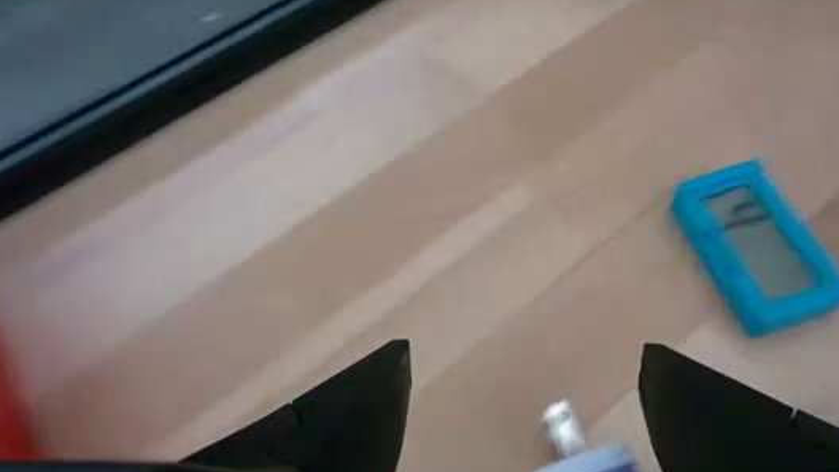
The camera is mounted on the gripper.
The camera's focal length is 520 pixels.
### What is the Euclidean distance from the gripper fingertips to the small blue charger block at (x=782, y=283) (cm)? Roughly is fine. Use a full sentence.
The distance separating the small blue charger block at (x=782, y=283) from the fingertips is 12 cm.

